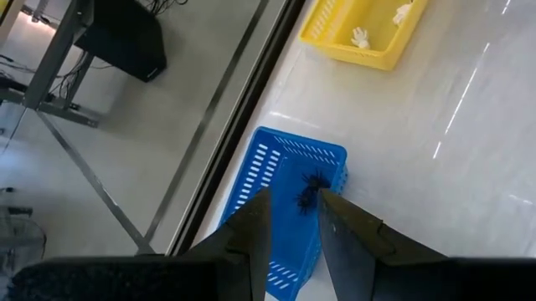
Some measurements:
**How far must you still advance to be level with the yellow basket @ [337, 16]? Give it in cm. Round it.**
28cm from the fingertips.

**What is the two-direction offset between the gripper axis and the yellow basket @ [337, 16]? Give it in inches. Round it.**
Move 3in to the right and 4in up.

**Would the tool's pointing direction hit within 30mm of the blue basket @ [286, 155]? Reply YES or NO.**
NO

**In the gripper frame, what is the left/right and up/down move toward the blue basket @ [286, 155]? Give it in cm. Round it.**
Go 1cm to the right and 7cm down.

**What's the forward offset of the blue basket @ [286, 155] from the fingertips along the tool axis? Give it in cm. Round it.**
About 22cm, forward only.

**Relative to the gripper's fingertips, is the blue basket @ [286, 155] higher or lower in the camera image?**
In the camera image, the blue basket @ [286, 155] appears higher than the gripper's fingertips.

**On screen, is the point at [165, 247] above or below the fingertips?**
In the shot, the point at [165, 247] is below the fingertips.

